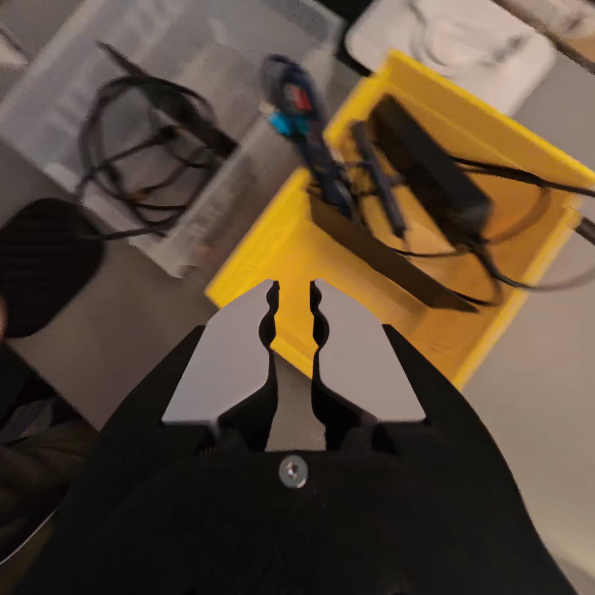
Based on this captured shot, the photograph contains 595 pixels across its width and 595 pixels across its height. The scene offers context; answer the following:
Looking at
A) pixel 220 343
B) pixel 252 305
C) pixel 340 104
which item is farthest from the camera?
pixel 340 104

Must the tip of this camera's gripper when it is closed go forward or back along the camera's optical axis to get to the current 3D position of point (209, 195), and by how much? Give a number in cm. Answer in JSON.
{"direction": "forward", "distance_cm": 8.6}

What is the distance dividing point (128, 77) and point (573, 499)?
0.67 meters

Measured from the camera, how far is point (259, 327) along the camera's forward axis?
3.76 inches

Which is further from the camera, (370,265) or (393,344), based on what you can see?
(370,265)

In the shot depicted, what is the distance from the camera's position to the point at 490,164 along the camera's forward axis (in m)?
0.25

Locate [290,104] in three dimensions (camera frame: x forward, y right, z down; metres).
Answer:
(0.172, -0.005, -0.133)

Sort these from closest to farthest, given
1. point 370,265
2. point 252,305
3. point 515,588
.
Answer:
point 515,588, point 252,305, point 370,265

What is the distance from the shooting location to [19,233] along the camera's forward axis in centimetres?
32.0

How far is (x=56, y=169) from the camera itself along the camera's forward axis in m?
0.29

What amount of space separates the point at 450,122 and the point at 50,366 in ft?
1.79

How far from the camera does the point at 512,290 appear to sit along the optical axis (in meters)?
0.21

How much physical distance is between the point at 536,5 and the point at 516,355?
32.0 centimetres

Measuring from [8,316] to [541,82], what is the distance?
0.74 m

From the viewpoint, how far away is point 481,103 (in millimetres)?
218

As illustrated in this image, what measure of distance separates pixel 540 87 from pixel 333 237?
33.1 centimetres

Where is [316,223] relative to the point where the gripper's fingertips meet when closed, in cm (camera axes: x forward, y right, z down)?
(16.5, 2.5, -8.6)

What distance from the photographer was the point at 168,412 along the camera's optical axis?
6.5cm

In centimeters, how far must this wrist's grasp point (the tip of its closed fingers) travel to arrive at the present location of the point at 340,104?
31.6

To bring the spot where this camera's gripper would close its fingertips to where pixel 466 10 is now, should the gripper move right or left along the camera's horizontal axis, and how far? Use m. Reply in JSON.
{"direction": "right", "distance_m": 0.221}

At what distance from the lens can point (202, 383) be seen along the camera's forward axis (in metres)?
0.07

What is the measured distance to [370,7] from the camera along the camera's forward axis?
0.34 m

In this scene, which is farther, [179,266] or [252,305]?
[179,266]

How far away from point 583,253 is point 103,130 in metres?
0.64

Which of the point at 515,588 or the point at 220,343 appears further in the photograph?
the point at 220,343

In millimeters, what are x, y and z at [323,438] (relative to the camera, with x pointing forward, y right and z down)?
(305, 32, 172)

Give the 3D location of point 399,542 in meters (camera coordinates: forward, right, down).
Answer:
(0.041, 0.017, 0.041)
